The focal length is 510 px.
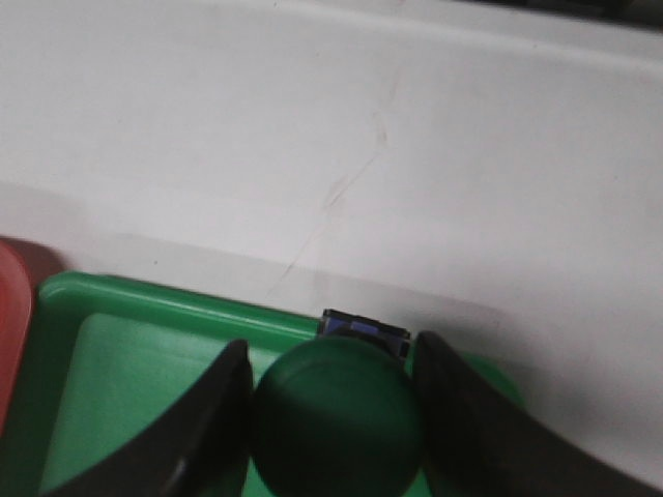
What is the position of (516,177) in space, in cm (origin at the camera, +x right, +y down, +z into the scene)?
(10.0, -3.1, 27.1)

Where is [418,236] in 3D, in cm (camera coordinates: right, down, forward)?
(4.8, 0.0, 27.1)

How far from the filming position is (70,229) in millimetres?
288

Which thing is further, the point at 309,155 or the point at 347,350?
the point at 309,155

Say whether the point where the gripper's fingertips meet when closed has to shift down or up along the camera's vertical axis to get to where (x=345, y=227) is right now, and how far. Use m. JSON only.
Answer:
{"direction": "up", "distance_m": 0.037}

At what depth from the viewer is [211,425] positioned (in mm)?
80

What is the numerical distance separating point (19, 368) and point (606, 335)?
0.951 feet

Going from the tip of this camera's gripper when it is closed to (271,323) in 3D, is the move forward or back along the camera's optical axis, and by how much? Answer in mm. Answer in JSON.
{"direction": "forward", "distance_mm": 128}

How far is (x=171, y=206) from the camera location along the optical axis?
285mm

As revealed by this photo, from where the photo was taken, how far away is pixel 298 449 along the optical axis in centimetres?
9.8

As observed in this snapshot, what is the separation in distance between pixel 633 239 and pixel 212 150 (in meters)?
0.228

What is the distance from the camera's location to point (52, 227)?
0.948 feet

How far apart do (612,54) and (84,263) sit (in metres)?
0.308

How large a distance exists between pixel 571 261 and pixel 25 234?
0.972ft

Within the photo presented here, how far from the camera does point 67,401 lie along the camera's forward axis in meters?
0.275

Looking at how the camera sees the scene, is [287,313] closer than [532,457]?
No

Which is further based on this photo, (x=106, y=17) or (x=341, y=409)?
(x=106, y=17)

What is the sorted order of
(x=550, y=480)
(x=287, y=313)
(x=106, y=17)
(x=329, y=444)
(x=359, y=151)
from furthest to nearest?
(x=106, y=17) → (x=359, y=151) → (x=287, y=313) → (x=329, y=444) → (x=550, y=480)

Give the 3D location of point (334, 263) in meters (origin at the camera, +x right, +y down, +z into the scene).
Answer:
(0.003, 0.014, 0.273)

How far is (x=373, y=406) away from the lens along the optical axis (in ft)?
0.323

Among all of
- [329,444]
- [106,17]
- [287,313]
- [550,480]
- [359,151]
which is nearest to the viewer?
[550,480]

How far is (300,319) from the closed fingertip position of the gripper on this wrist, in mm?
130

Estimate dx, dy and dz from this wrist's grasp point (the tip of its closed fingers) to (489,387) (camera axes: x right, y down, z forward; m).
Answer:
(0.025, -0.006, -0.029)

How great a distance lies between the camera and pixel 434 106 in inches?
11.05

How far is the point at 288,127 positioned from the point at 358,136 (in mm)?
40

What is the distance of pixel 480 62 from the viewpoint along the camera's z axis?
0.924ft
